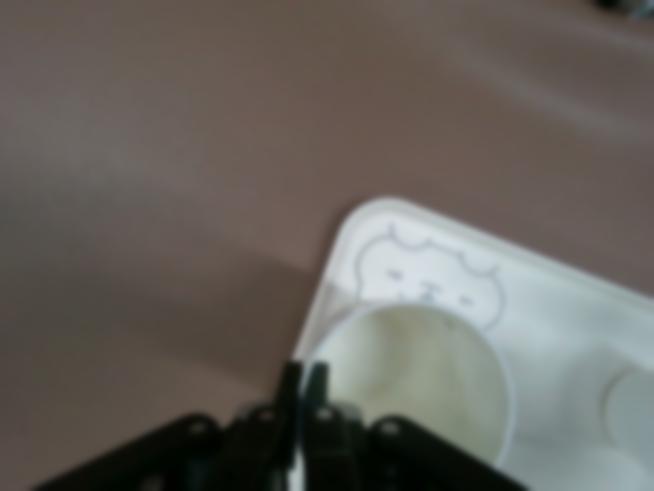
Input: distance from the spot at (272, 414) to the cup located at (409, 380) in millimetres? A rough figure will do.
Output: 118 mm.
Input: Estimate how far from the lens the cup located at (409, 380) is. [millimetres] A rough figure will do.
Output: 217 mm.
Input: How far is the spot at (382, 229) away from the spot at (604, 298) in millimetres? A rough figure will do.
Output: 159 mm.
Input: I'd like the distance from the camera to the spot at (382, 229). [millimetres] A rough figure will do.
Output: 250 mm.
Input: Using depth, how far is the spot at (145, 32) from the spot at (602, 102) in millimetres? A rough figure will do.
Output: 307 mm.
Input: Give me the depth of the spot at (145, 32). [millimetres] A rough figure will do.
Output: 243 mm.
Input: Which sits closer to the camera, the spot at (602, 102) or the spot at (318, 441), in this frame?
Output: The spot at (318, 441).
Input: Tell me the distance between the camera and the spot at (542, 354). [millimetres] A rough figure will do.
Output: 260 mm.
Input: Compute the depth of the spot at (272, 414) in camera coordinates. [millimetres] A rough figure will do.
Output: 119 mm.
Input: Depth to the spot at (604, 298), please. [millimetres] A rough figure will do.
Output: 264 mm.
